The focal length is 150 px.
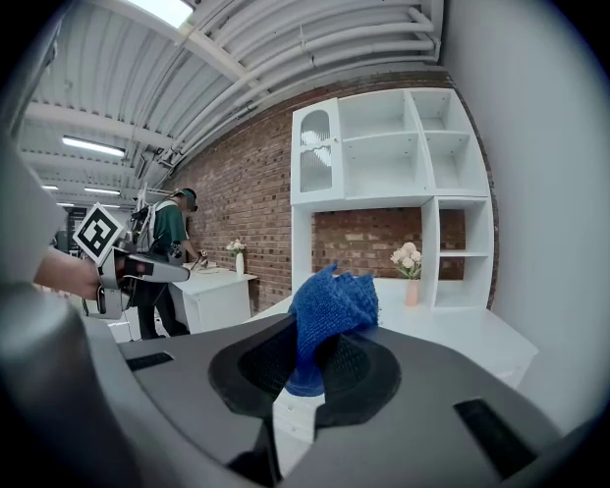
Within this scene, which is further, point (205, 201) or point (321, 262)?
point (205, 201)

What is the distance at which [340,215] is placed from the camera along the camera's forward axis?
39.56 inches

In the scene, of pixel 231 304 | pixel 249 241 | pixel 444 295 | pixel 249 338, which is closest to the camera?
pixel 249 338

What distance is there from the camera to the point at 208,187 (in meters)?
1.770

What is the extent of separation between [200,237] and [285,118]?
1829 millimetres

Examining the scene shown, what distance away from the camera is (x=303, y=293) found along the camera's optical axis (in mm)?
90

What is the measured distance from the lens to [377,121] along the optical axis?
2.503ft

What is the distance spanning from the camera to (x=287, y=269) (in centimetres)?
121.4

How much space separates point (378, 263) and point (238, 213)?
1.382m

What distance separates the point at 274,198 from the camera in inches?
49.46

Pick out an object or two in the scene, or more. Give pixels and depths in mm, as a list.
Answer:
- blue cloth (332, 304): 75 mm

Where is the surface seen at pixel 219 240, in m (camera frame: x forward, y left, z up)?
(1.642, 1.015, 0.043)

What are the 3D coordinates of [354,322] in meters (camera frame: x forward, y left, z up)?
(0.072, -0.026, -0.042)

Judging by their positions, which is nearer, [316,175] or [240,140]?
[316,175]

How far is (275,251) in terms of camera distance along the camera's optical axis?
49.75 inches

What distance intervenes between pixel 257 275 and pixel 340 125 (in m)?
1.330

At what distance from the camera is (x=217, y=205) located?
1.658 m

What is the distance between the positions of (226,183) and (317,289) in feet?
6.283
